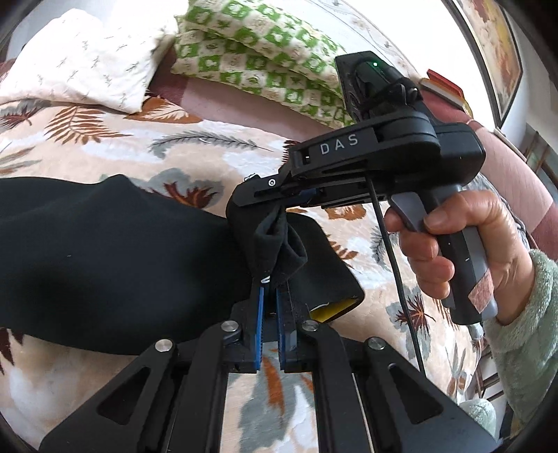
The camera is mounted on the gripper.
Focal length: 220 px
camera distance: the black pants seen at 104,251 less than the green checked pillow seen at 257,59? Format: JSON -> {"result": true}
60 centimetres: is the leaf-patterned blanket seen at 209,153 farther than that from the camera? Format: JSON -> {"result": false}
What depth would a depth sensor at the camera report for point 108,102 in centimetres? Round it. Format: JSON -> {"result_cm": 24}
